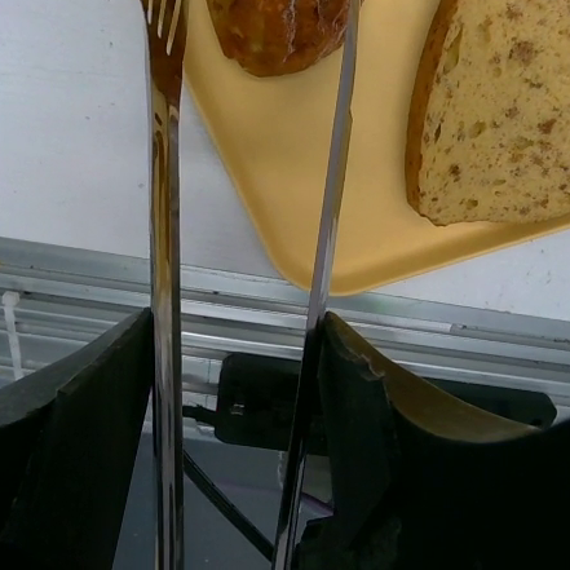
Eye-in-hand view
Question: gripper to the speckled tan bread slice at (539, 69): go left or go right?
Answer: right

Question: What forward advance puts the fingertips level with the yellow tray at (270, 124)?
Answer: 10.5 centimetres

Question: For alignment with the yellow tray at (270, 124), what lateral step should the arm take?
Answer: right 1.1 centimetres

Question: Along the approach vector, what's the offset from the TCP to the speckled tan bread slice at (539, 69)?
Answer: 8.9 centimetres

